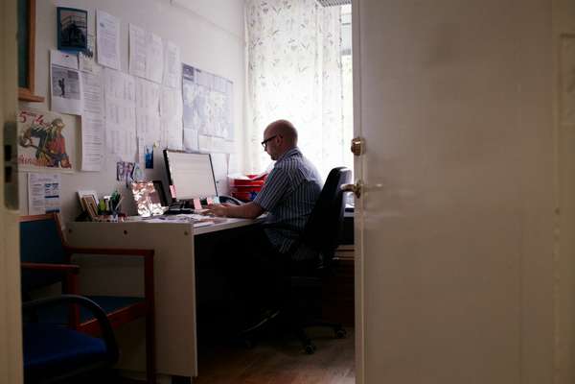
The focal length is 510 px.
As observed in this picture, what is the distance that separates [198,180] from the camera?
3096 mm

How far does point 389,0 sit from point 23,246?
1.63 m

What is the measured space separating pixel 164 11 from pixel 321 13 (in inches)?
50.8

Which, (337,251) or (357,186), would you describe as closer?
(357,186)

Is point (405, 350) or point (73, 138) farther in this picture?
point (73, 138)

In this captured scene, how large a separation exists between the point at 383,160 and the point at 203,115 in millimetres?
2430

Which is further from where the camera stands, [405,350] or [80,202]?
[80,202]

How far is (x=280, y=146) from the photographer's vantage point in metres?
2.94

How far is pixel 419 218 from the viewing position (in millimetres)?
896

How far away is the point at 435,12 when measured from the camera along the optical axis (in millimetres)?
846

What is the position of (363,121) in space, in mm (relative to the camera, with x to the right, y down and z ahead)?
(179, -165, 1194)

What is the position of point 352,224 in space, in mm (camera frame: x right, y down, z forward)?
(449, 223, 3531)

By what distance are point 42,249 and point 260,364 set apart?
1120mm

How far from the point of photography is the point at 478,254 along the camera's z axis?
73cm

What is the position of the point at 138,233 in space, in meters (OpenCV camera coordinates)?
(-0.64, 0.18, 2.18)

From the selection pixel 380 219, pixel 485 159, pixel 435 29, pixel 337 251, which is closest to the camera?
pixel 485 159

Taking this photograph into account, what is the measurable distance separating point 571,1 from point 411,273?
524 millimetres

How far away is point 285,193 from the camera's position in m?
2.68

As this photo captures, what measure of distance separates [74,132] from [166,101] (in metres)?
0.76

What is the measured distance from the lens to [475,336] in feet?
2.45

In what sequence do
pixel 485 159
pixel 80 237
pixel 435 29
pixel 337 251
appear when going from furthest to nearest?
pixel 337 251 → pixel 80 237 → pixel 435 29 → pixel 485 159

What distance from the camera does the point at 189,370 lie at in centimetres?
213

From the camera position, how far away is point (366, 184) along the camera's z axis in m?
1.19
